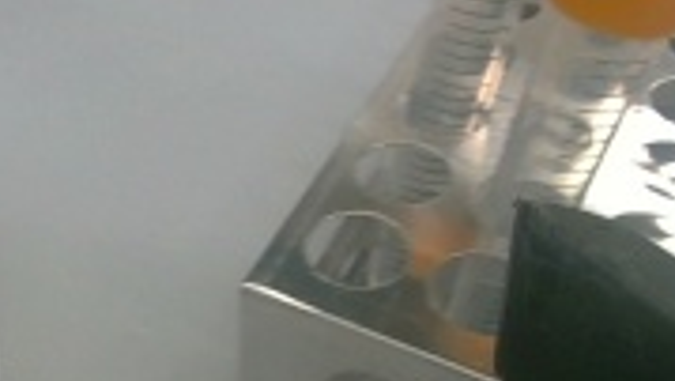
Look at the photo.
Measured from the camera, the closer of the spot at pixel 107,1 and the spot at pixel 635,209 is the spot at pixel 635,209.
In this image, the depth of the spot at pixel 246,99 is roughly 30.3 centimeters.
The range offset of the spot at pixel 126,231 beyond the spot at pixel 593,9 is 12.5 centimeters.
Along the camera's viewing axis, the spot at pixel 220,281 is 23.9 centimeters out.
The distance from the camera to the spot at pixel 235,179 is 27.2 centimeters.
